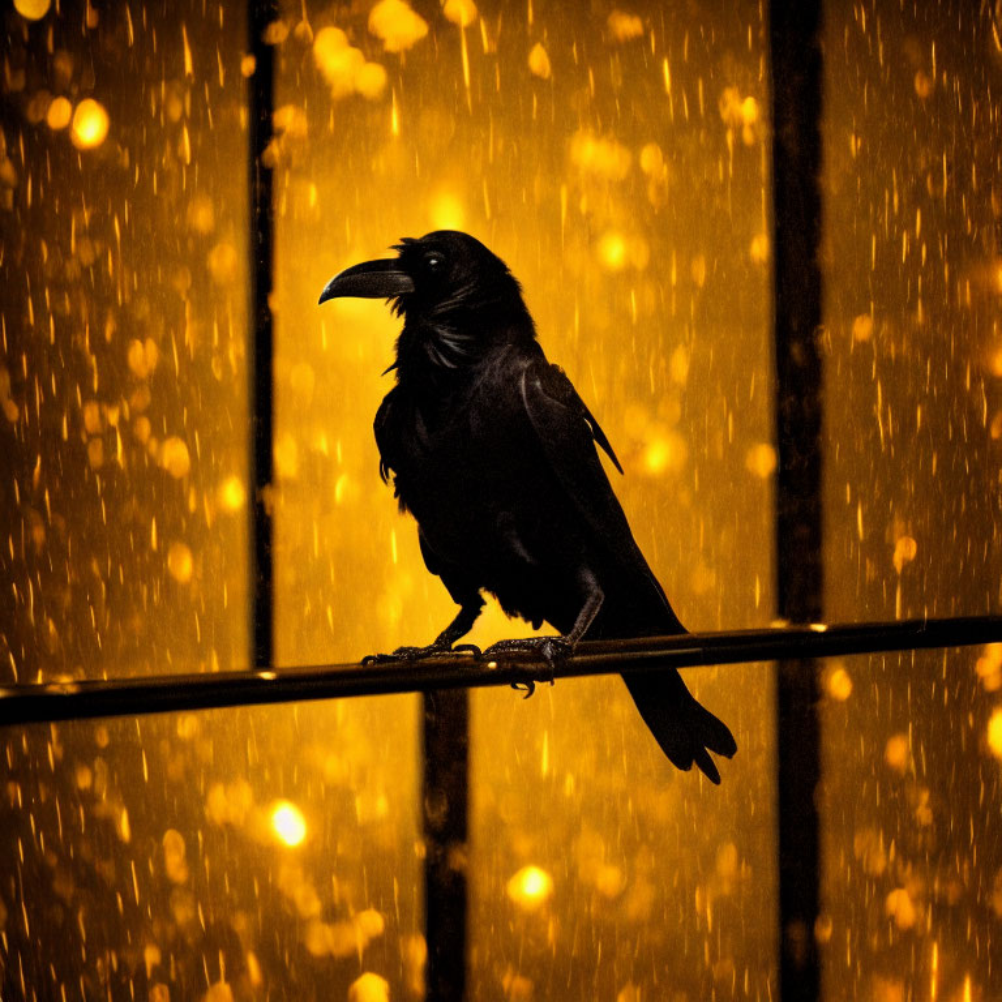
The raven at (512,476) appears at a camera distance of 106.8 cm.
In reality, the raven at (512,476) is 14.3 cm wide.
